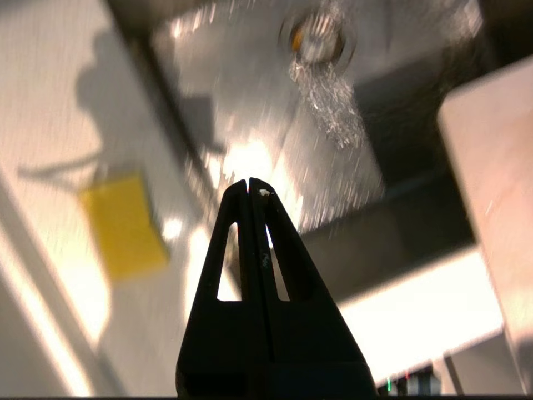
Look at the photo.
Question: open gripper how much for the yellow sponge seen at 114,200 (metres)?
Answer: 0.054 m

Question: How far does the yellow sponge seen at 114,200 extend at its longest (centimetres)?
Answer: 9.0 cm

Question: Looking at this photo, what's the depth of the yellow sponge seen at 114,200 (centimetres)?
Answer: 33.1 cm

